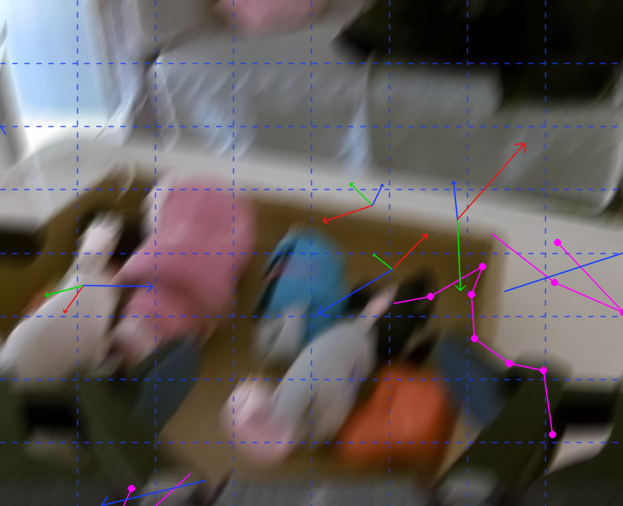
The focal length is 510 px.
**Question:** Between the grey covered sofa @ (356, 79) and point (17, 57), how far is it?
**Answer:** 193.4 centimeters.

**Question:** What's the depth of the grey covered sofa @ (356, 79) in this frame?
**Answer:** 106.3 centimeters.

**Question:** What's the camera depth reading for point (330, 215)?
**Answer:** 35.4 centimeters.

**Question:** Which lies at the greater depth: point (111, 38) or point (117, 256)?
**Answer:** Point (111, 38).

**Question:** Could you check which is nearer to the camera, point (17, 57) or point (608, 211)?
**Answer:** Point (608, 211).

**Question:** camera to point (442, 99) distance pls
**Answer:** 98.3 centimeters.

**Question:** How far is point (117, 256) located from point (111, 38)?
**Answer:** 118.2 centimeters.

